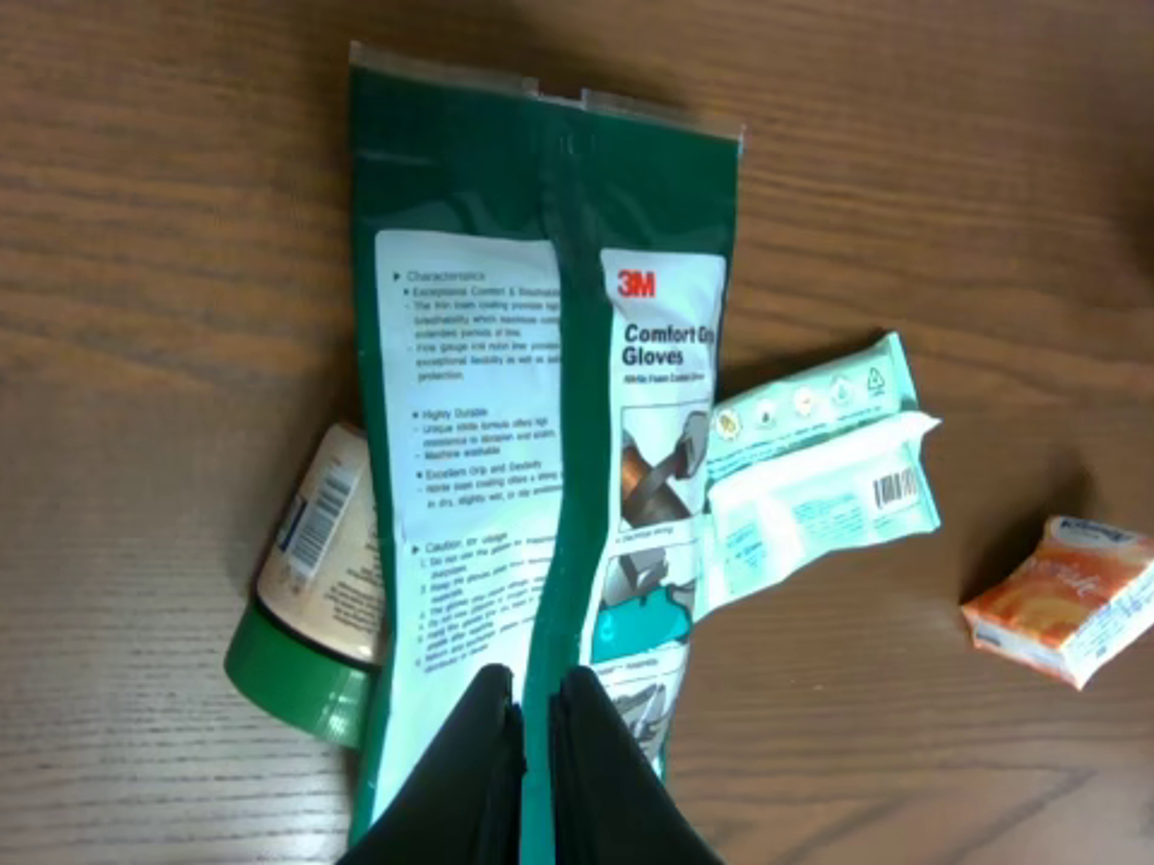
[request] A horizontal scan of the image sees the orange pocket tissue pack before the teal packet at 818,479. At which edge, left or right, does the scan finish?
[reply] Left
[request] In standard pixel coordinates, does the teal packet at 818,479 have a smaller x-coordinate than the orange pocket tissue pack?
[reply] Yes
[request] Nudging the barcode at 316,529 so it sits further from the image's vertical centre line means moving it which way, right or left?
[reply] Left
